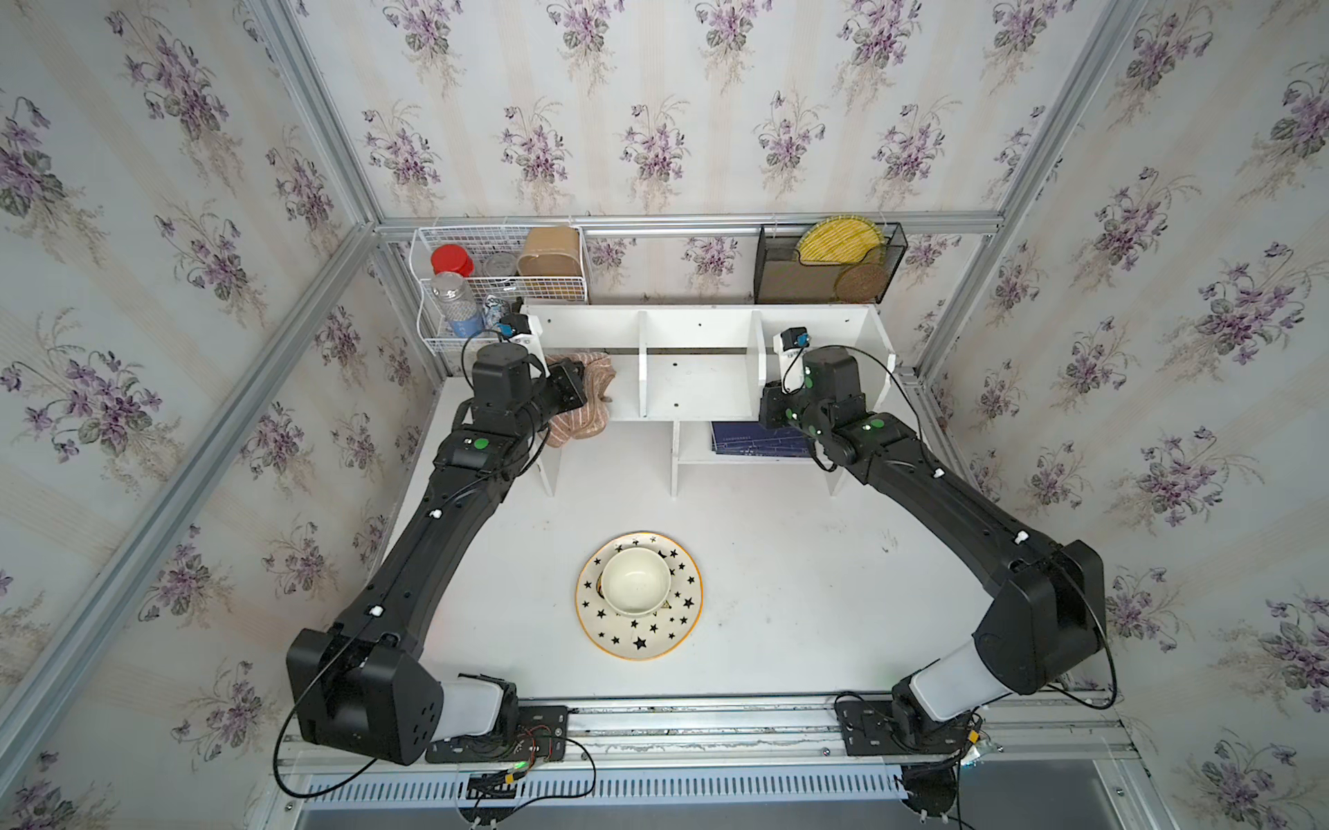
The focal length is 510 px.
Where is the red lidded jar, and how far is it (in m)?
(451, 257), 0.934 m
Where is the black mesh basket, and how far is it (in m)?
(779, 274), 0.984 m
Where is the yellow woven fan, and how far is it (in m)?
(839, 238), 0.960 m
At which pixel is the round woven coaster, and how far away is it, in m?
(864, 282), 0.989 m
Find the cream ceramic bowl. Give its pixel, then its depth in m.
(635, 580), 0.872 m
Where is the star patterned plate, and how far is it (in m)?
(662, 632), 0.828 m
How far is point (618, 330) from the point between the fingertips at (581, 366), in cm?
12.9
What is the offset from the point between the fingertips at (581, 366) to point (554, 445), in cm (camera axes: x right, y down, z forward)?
-4.5, 12.0, 1.6
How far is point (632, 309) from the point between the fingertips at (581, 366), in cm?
13.4
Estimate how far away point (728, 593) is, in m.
0.888
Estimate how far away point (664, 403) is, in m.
0.842
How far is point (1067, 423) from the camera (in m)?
0.884
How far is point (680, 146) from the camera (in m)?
0.893
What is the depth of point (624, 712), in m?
0.778
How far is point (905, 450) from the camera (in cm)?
56.9
